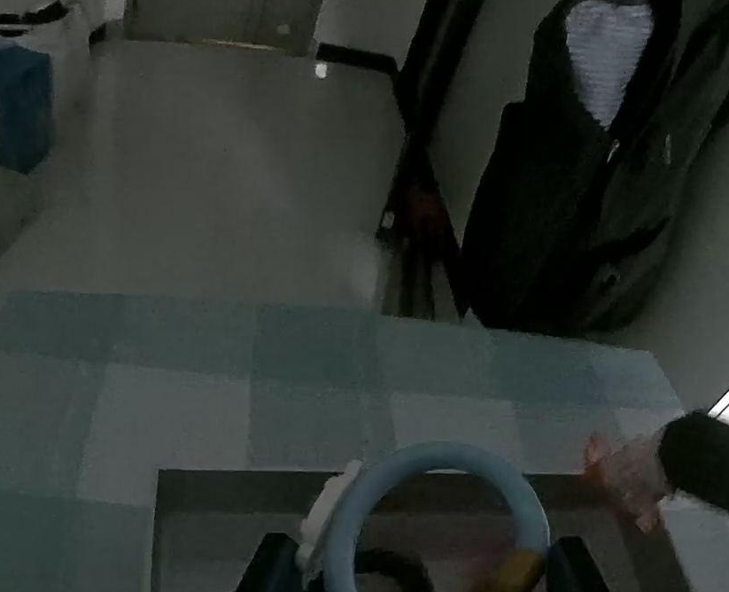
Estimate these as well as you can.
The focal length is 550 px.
**How far from the grey open box seen at column 210, row 485 is the spot at column 278, row 66?**
205.3 cm

**Taking 20 cm as the threshold, is the trinket seen at column 625, row 475 beyond it from the camera? Answer yes or no.**
No

**Say which is nearer to the lens: the dark jacket seen at column 607, row 165 or the spot at column 345, row 104.**
The dark jacket seen at column 607, row 165

**What distance separates the blue checked cloth seen at column 84, row 413 from the camera?**
20.9 cm

**Report the depth value at the spot at column 153, row 97.**
148.8 cm

